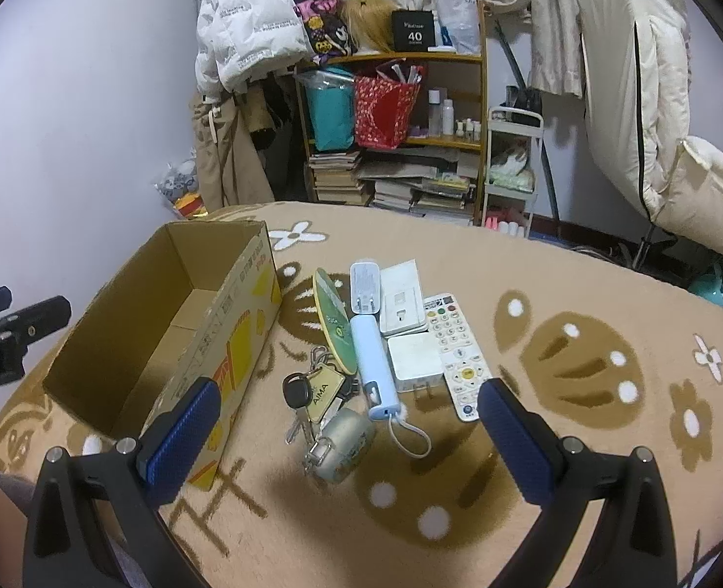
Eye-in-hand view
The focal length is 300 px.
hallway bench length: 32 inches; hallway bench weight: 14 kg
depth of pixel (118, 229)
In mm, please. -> 927 mm.
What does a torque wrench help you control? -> It helps you control how tightly a bolt or nut is turned.
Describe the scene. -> A gripper reaches over a tan, brown-patterned fabric surface where an open cardboard box sits beside a cluster of small items, including keys and several pale objects. Behind it are a crowded shelf with bags, bottles and stacked papers, a small white rack, and hanging clothes against a pale wall.
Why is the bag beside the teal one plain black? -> It isn't black; the bag beside the teal one is red with a white pattern.
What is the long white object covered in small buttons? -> Remote
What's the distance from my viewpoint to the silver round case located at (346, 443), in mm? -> 184 mm.
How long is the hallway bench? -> 32 inches
